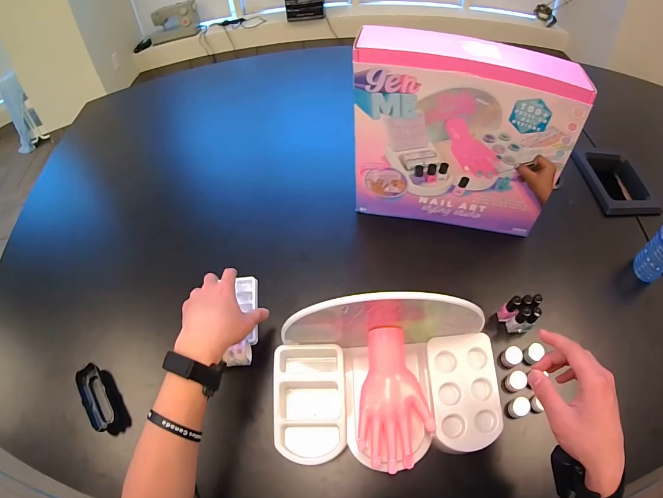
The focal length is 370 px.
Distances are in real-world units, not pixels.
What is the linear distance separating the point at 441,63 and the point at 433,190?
217 mm

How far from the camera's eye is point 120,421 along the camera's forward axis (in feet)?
1.444

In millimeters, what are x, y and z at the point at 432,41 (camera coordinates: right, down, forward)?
(121, -252, 379)

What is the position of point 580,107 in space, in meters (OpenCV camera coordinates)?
(0.312, -0.181, 0.354)

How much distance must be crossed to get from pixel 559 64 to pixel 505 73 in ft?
0.310

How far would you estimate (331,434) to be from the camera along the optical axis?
41.0 cm

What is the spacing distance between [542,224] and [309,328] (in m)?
0.473

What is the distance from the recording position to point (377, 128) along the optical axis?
0.472 meters

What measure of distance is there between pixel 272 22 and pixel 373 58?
7.059 feet

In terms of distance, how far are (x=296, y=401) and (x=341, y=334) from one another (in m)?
0.110

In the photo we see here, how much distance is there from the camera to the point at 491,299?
1.772 ft

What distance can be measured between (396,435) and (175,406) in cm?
24.4

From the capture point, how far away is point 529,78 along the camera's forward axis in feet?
1.144

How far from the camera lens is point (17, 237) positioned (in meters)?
0.744

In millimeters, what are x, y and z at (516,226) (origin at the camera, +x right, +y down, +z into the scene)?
(314, -40, 562)

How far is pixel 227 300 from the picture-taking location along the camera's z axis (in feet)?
1.354

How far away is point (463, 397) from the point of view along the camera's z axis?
407 mm

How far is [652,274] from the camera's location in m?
0.493

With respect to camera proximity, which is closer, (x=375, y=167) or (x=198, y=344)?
(x=198, y=344)
